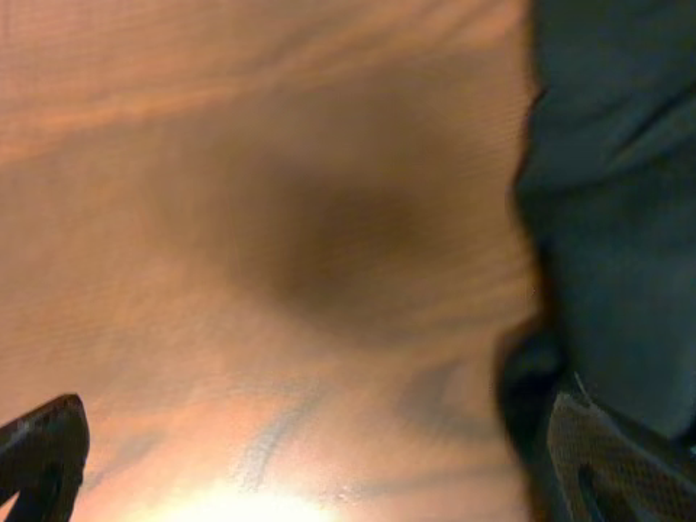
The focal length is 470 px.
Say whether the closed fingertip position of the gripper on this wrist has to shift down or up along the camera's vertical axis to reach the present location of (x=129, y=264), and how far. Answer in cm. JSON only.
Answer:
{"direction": "up", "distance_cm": 3.2}

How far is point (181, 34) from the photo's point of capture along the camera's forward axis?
29.3 centimetres

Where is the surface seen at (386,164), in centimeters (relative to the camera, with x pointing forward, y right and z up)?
(27.6, 2.2, 5.6)

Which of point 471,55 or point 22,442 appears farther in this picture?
point 471,55

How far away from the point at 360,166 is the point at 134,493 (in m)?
0.211

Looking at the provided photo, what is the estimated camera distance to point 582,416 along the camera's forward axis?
0.286 ft

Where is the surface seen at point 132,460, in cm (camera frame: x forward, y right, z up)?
(23.1, -10.9, -10.1)

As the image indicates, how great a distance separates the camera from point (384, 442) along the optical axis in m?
0.239

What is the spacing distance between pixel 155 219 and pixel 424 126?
16.6 centimetres

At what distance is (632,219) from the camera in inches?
10.74

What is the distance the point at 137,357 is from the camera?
0.798ft

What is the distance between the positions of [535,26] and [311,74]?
0.476 feet

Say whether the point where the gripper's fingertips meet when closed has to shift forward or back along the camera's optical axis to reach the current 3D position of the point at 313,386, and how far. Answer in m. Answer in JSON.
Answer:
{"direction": "forward", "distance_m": 0.149}

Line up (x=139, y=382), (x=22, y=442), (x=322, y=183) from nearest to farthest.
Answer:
1. (x=22, y=442)
2. (x=139, y=382)
3. (x=322, y=183)

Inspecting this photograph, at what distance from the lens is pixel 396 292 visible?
258mm

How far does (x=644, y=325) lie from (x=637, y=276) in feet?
0.087

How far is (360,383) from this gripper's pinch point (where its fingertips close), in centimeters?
15.4

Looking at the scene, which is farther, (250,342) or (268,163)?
(268,163)

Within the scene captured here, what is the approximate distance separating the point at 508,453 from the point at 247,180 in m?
0.201

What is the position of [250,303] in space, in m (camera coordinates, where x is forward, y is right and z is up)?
(0.253, -0.053, -0.023)

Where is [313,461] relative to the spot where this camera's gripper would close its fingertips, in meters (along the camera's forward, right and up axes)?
(0.141, -0.010, -0.066)

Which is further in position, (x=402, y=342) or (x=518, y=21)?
(x=518, y=21)

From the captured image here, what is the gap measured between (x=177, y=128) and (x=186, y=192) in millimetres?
42

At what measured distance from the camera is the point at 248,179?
271mm

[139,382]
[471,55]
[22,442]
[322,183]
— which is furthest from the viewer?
[471,55]

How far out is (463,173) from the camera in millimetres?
276

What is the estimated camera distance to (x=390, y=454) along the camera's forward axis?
0.238m
